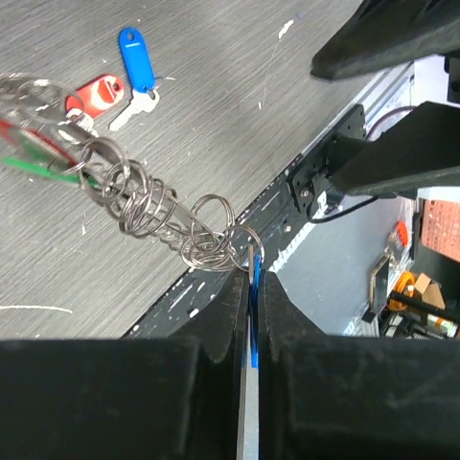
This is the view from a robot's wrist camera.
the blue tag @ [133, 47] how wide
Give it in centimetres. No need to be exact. 2 cm.
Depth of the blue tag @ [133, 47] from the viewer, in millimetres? 293 mm.
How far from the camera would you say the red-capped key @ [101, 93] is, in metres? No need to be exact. 0.29 m.
